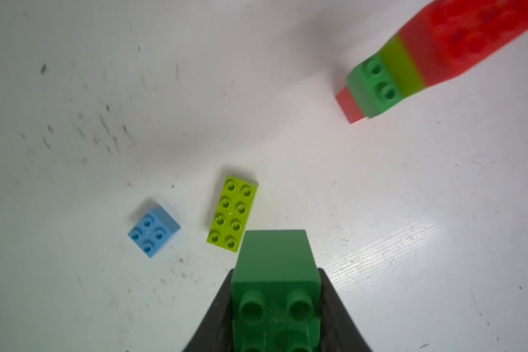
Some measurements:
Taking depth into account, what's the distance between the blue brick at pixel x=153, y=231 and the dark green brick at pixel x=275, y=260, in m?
about 0.171 meters

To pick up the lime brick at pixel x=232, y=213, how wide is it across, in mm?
about 31 millimeters

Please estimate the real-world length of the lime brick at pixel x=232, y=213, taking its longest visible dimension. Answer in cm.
about 6.4 centimeters

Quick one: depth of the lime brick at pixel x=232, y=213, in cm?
about 20.6 centimeters

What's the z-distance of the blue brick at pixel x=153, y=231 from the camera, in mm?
about 206 millimeters

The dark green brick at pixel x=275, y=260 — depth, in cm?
about 8.5 centimeters

